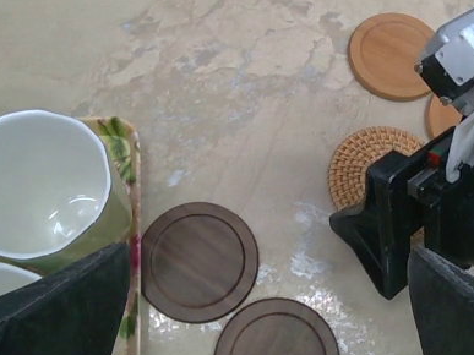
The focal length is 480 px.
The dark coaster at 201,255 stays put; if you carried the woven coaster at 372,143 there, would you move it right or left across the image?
left

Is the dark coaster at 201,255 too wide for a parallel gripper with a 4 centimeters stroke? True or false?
True.

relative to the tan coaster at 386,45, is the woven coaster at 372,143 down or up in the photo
down

